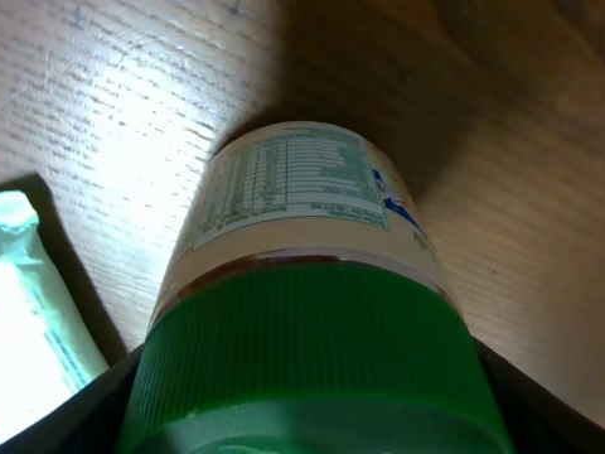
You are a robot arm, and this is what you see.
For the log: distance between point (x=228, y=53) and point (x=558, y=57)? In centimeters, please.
The distance is about 8.7 cm.

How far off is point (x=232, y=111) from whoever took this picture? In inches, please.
4.5 in from the camera.

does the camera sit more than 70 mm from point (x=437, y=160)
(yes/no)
yes

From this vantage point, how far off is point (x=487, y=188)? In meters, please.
Depth: 0.131 m.

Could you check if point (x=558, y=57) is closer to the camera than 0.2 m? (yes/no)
yes

